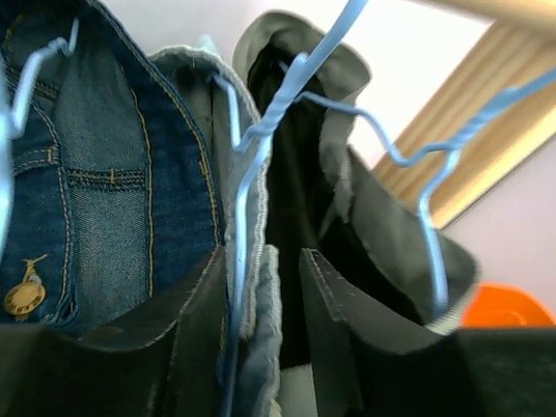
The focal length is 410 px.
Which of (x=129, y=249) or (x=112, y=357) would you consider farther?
(x=129, y=249)

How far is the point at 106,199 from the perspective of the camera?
22.9 centimetres

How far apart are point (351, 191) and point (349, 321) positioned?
148 millimetres

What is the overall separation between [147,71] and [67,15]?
2.31 inches

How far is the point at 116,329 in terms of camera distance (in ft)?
0.247

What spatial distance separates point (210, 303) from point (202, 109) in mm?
152

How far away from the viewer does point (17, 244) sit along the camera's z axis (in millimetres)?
210

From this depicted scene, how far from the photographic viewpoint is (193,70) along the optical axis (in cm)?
24.4

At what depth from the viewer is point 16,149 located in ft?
0.718

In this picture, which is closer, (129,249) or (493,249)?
(129,249)

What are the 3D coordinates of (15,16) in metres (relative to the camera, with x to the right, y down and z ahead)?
(-0.148, -0.108, 0.222)

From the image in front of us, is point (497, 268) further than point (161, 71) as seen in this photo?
Yes

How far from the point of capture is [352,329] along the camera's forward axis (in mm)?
78

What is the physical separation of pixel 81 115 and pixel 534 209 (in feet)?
2.505

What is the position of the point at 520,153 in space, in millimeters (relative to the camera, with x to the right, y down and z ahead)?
(99, -23, 166)

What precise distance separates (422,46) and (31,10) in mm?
397

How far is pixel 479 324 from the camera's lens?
27.70 inches

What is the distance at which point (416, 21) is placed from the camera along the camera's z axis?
16.91 inches

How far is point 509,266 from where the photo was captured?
0.773m

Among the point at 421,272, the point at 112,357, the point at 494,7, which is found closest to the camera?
the point at 112,357

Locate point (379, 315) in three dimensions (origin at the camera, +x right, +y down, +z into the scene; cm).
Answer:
(2.2, 2.3, 8.6)

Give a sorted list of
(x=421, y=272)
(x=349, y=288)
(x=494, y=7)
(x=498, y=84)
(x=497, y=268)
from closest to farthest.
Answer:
(x=349, y=288), (x=494, y=7), (x=498, y=84), (x=421, y=272), (x=497, y=268)

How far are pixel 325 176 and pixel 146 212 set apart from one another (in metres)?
0.107
